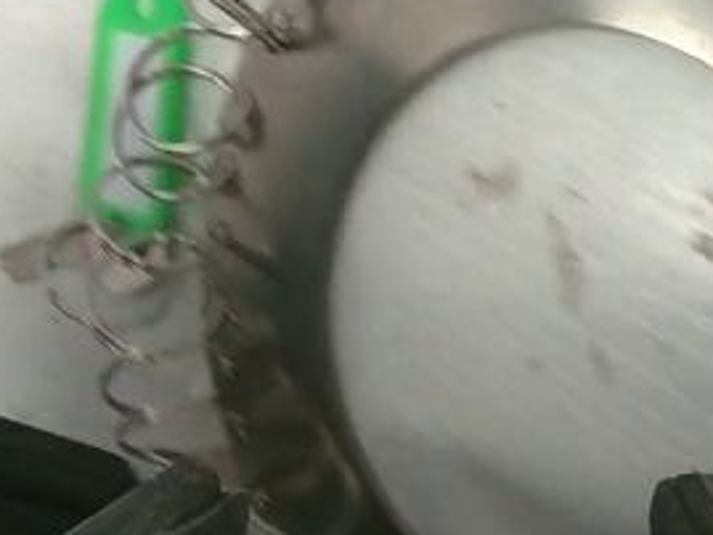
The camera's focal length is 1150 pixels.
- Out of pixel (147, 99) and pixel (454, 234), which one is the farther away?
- Pixel (147, 99)
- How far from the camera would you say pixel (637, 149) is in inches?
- 5.8 in
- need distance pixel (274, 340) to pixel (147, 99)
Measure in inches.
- 1.9 in
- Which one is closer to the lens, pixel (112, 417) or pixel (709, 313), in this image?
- Pixel (709, 313)
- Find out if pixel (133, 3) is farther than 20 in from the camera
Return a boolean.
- False
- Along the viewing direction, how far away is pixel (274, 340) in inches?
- 7.7 in
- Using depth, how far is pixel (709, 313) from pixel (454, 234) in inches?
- 1.6 in
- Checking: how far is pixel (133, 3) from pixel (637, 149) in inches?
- 3.9 in
